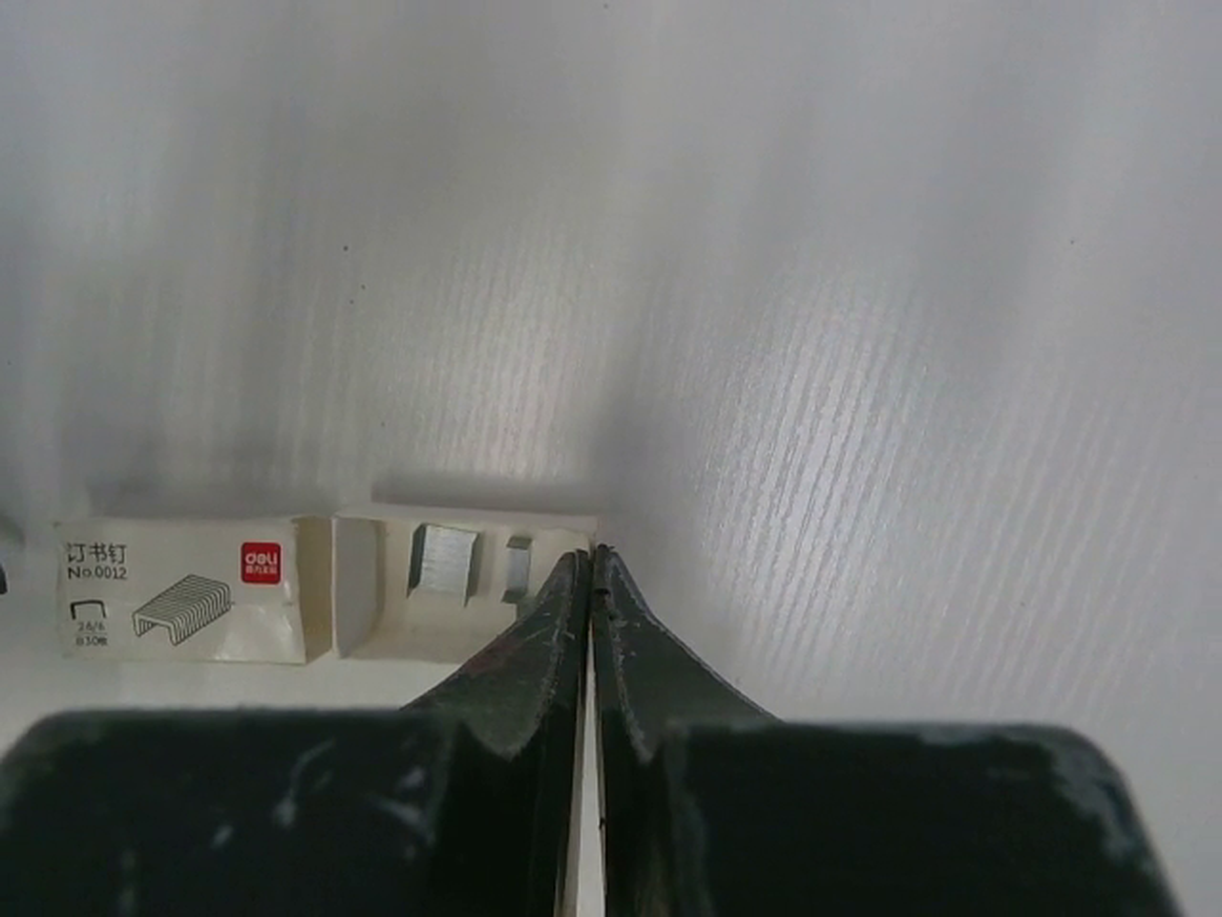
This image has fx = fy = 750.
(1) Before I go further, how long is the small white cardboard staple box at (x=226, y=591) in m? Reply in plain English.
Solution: 0.056 metres or so.
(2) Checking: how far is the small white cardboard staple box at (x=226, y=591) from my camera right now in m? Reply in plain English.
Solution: Roughly 0.151 metres.
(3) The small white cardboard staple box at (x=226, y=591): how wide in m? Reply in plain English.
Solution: Around 0.029 metres, I'd say.
